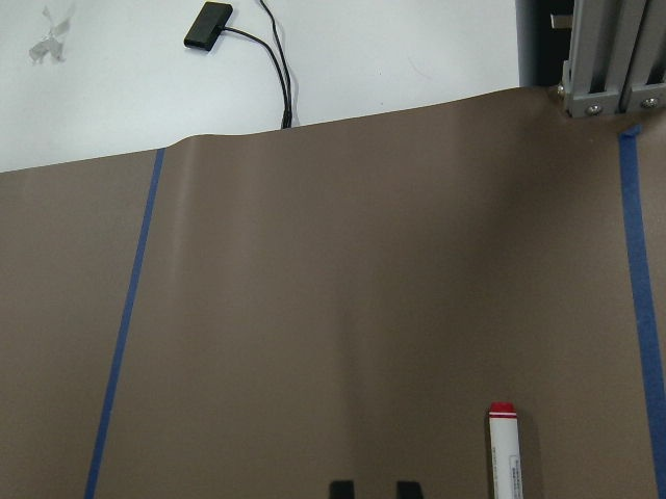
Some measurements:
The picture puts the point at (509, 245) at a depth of 12.8 inches.
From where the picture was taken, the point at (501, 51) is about 19.6 inches away.
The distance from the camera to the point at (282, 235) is 15.6 inches.
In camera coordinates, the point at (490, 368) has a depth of 12.1 inches.
